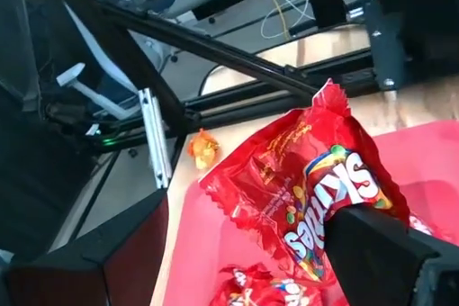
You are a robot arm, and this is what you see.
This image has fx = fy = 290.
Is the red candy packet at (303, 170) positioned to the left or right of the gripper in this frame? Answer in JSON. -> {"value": "right"}
